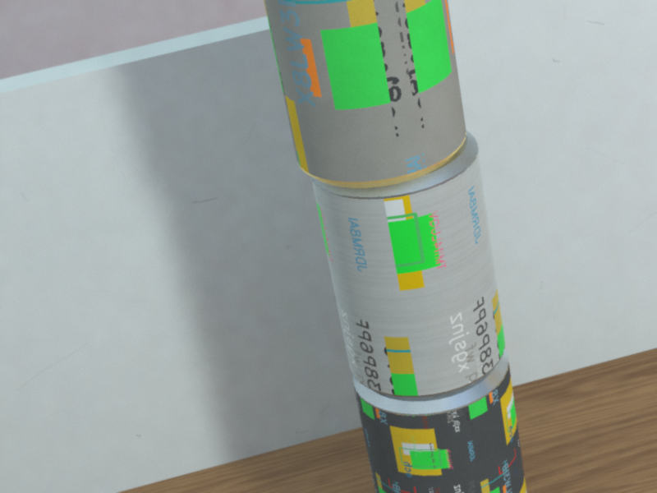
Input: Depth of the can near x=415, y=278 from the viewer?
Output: roughly 23.5 in
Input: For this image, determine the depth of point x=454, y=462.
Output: roughly 25.2 in
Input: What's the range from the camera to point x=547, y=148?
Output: roughly 29.6 in
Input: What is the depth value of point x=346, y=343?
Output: roughly 25.3 in
